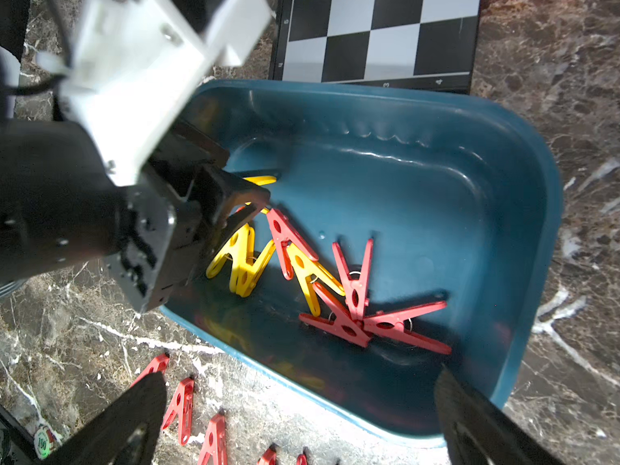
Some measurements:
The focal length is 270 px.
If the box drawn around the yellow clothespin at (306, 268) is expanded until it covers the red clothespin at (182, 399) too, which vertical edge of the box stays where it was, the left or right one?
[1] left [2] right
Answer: [2] right
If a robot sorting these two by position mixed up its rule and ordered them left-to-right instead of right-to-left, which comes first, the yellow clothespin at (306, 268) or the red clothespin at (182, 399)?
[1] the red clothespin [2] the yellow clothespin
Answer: [1] the red clothespin
